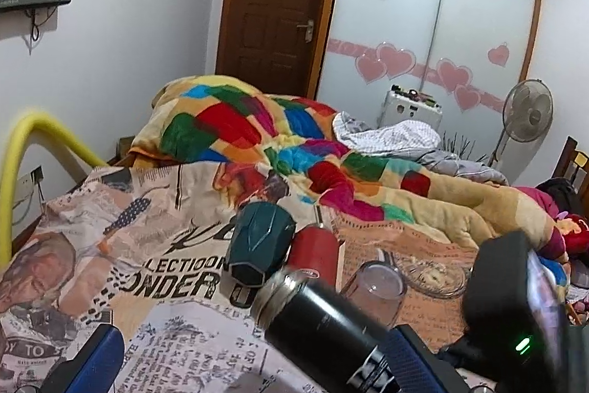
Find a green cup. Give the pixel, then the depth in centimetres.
(260, 251), 34 centimeters

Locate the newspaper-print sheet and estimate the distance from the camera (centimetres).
(178, 359), 28 centimeters

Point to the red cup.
(316, 249)

